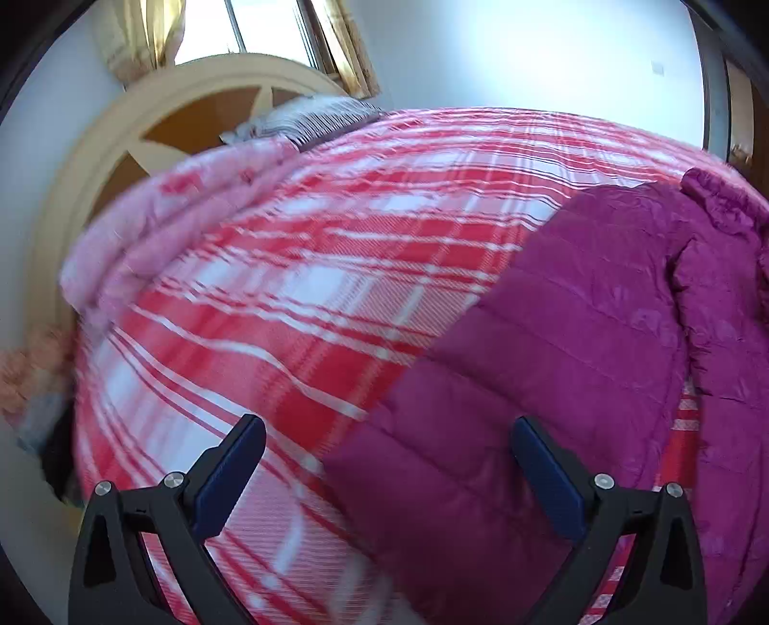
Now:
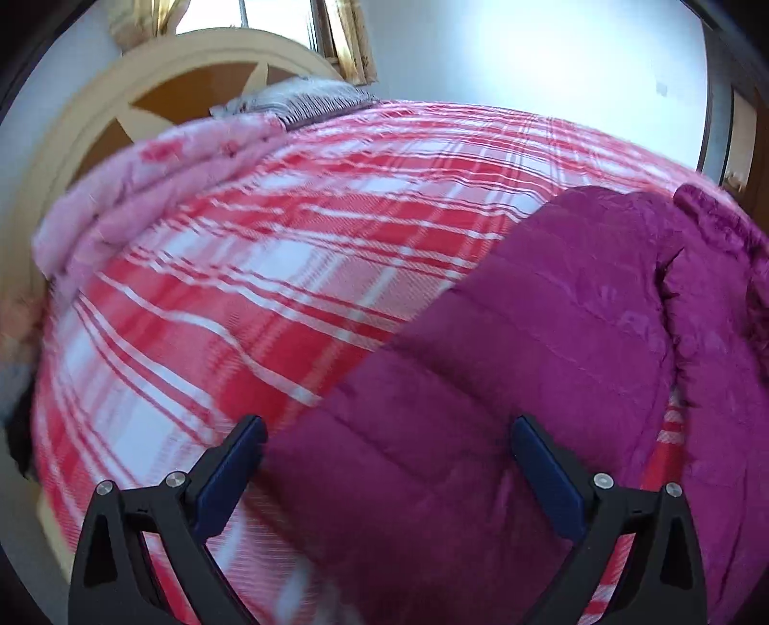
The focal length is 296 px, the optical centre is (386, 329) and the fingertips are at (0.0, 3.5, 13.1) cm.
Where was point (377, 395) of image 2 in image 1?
[416, 406]
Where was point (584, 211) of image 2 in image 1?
[593, 213]
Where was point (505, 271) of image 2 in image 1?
[523, 282]
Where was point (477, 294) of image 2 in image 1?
[499, 308]
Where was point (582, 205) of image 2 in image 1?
[592, 206]
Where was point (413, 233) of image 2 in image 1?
[436, 250]
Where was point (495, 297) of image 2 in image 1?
[514, 309]
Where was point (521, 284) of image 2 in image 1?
[538, 294]
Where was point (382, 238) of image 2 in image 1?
[408, 258]
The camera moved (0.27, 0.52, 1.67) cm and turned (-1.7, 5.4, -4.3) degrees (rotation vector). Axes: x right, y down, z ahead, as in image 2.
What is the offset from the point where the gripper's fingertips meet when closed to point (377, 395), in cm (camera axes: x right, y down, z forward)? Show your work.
Same point in image 1: (416, 406)
Lens distortion: small
Without the rotation = (416, 406) rotated by (1.7, -5.4, 4.3) degrees = (382, 397)
Parallax in x = 382 - 377 = 5 px, too small to triangulate
Depth: about 11.7 cm
Right of the camera = (x - centre x) * depth / focal length = (377 - 386) * 11.7 / 296 = -0.4 cm
Down from the camera = (y - centre y) * depth / focal length = (395 - 329) * 11.7 / 296 = 2.6 cm
Offset = (right, down, depth) - fingertips = (-0.4, 2.6, 11.7) - (0.0, 3.5, 13.1) = (-0.4, -0.9, -1.4) cm
Would closing now pinch that exact spot? maybe
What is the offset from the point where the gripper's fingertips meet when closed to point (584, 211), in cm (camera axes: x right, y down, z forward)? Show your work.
Same point in image 1: (593, 213)
Lens distortion: too large to triangulate
Depth: about 18.0 cm
Right of the camera: about 15.4 cm
Down from the camera: about -9.2 cm
Offset = (right, down, depth) - fingertips = (15.4, -9.2, 18.0) - (0.0, 3.5, 13.1) = (15.4, -12.7, 4.9) cm
Would closing now pinch that exact spot? no
